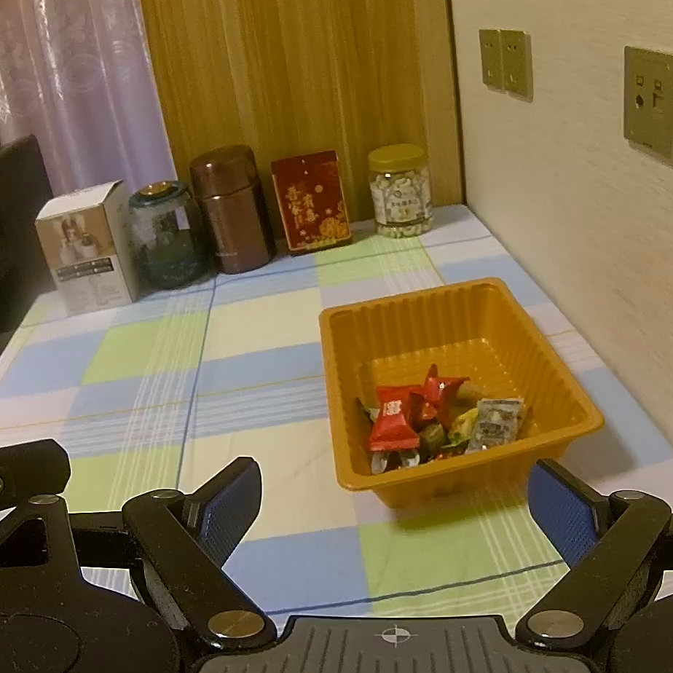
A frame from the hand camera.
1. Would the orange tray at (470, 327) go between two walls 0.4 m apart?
Yes.
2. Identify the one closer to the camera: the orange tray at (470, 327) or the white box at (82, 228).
The orange tray.
